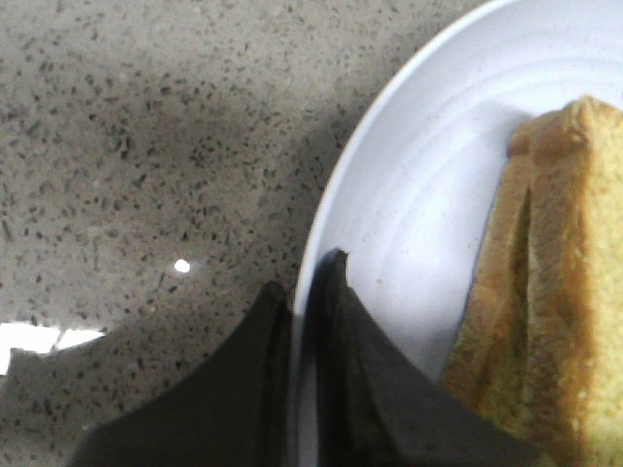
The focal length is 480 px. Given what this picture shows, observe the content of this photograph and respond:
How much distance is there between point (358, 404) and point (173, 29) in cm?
11.6

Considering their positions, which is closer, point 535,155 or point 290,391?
point 290,391

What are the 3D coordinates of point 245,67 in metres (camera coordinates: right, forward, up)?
(-0.020, 0.143, 0.043)

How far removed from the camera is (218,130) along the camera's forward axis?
139 mm

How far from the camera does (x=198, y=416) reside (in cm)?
6.3

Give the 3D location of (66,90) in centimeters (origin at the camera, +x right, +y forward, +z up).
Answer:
(-6.7, 13.1, 3.3)

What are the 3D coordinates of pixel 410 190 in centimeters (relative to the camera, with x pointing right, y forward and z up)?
(3.2, 15.6, 0.7)

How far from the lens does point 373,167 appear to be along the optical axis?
145 mm

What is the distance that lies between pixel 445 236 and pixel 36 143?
0.409 feet

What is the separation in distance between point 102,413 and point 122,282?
3.4 centimetres

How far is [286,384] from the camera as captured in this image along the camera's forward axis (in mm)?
104

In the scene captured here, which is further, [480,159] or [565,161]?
[480,159]

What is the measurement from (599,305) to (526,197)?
3.6cm

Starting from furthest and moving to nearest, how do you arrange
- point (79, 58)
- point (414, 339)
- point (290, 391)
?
1. point (414, 339)
2. point (79, 58)
3. point (290, 391)

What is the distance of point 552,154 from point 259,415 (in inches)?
4.67

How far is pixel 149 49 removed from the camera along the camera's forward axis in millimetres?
137

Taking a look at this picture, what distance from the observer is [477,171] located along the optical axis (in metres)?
0.16

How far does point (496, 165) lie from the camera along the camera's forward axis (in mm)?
165

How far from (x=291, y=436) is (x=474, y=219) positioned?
93mm

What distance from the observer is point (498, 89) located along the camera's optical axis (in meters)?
0.16

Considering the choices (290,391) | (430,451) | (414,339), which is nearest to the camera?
(430,451)

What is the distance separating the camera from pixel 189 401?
0.07 metres
